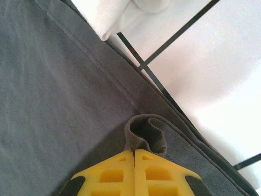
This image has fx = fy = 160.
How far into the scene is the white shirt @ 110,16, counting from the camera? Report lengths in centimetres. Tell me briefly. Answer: The depth of the white shirt @ 110,16 is 11.9 cm.
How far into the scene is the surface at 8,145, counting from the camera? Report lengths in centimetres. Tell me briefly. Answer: The depth of the surface at 8,145 is 21.6 cm.
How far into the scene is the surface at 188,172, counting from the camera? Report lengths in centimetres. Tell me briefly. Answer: The depth of the surface at 188,172 is 6.5 cm.
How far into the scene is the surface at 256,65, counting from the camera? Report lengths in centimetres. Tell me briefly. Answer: The depth of the surface at 256,65 is 10.2 cm.
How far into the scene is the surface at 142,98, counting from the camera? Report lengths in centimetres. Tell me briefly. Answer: The depth of the surface at 142,98 is 13.4 cm.
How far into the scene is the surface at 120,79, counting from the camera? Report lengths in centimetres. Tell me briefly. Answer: The depth of the surface at 120,79 is 14.1 cm.
